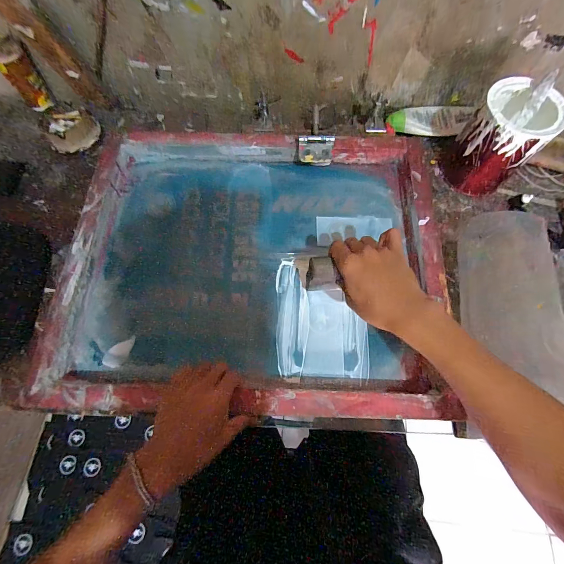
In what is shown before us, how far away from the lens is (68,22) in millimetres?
507

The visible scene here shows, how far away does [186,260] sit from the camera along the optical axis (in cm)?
49.3

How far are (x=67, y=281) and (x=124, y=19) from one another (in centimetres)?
43.3

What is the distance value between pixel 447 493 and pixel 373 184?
3.652ft

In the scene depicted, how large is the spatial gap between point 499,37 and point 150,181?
613 millimetres

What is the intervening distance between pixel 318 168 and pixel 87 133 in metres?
0.436

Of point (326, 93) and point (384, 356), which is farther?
point (326, 93)

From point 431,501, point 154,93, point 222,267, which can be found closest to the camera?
point 222,267

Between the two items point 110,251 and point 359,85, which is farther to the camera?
point 359,85

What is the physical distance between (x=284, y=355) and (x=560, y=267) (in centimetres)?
45.9

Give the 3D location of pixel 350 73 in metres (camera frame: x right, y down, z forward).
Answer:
(0.123, -0.375, 0.547)

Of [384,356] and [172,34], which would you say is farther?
[172,34]

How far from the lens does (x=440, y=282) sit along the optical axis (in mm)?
436

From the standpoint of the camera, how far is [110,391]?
38.2 centimetres

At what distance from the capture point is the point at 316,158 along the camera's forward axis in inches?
20.46

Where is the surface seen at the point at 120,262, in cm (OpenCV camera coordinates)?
(-26.0, -3.2, 48.7)

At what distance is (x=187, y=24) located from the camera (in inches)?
19.64

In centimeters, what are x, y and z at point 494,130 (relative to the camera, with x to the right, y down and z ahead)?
(29.7, -21.2, 42.5)

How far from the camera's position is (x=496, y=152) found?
44.2cm

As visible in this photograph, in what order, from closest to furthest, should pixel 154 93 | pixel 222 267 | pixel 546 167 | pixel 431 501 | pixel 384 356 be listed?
pixel 384 356 < pixel 222 267 < pixel 546 167 < pixel 154 93 < pixel 431 501

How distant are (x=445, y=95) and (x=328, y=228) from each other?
348 mm

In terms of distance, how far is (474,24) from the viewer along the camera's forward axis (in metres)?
0.462

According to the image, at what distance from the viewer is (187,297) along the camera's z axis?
1.547ft
